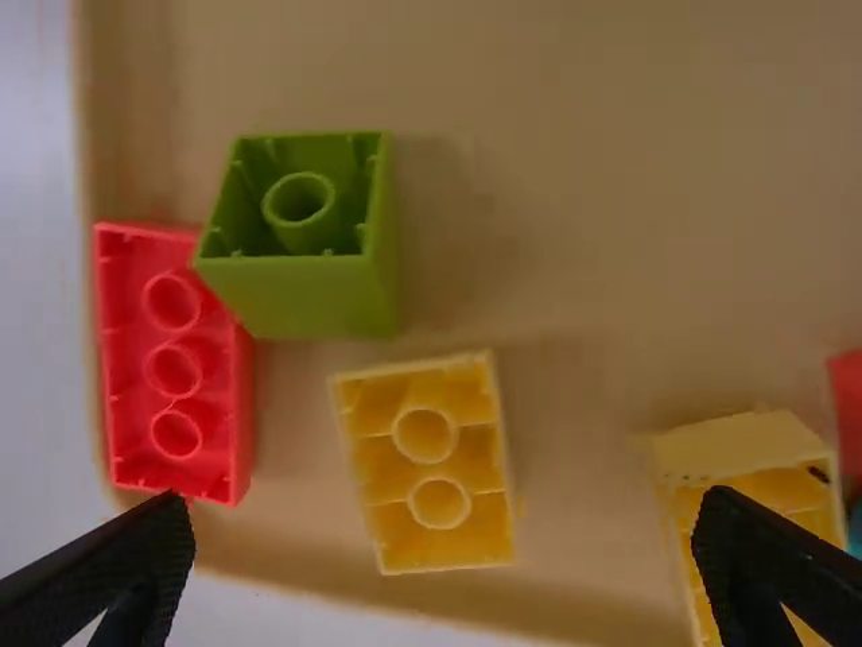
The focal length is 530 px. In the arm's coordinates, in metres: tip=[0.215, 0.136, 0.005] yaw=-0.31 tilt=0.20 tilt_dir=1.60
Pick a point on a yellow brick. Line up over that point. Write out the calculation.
Yellow brick: at (424, 467)
Going straight down, the gripper lands at: (450, 471)
Gap right in the picture ~ -0.005 m
Gap up in the picture ~ -0.001 m
Picture right, in the arm's axes = (cos(yaw), sin(yaw)) = (cos(-0.31), sin(-0.31)) = (0.952, -0.305)
Picture up, in the arm's axes = (-sin(yaw), cos(yaw)) = (0.305, 0.952)
Move = gap right * picture right + gap up * picture up = -0.005 * (0.952, -0.305) + (-0.001) * (0.305, 0.952) = (-0.005, 0.001) m
Target = tip + move = (0.215, 0.136) + (-0.005, 0.001) = (0.210, 0.137) m
Length of the move = sqrt((-0.005)**2 + 0.001**2) = 0.005 m
Lined up already (within 0.02 m)? 0.005 < 0.02, so yes
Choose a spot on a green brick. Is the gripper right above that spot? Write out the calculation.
Green brick: at (303, 235)
Going straight down, the gripper lands at: (450, 471)
Gap right in the picture ~ -0.026 m
Gap up in the picture ~ 0.049 m
Picture right, in the arm's axes = (cos(yaw), sin(yaw)) = (cos(-0.31), sin(-0.31)) = (0.952, -0.305)
Picture up, in the arm's axes = (-sin(yaw), cos(yaw)) = (0.305, 0.952)
Move = gap right * picture right + gap up * picture up = -0.026 * (0.952, -0.305) + 0.049 * (0.305, 0.952) = (-0.010, 0.055) m
Target = tip + move = (0.215, 0.136) + (-0.010, 0.055) = (0.205, 0.191) m
Length of the move = sqrt((-0.010)**2 + 0.055**2) = 0.056 m
Lined up (within 0.02 m)? 0.056 >= 0.02, so no
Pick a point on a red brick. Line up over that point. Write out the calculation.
Red brick: at (171, 370)
Going straight down, the gripper lands at: (450, 471)
Gap right in the picture ~ -0.068 m
Gap up in the picture ~ 0.016 m
Picture right, in the arm's axes = (cos(yaw), sin(yaw)) = (cos(-0.31), sin(-0.31)) = (0.952, -0.305)
Picture up, in the arm's axes = (-sin(yaw), cos(yaw)) = (0.305, 0.952)
Move = gap right * picture right + gap up * picture up = -0.068 * (0.952, -0.305) + 0.016 * (0.305, 0.952) = (-0.060, 0.036) m
Target = tip + move = (0.215, 0.136) + (-0.060, 0.036) = (0.155, 0.172) m
Length of the move = sqrt((-0.060)**2 + 0.036**2) = 0.070 m
Lined up already (within 0.02 m)? 0.070 >= 0.02, so no
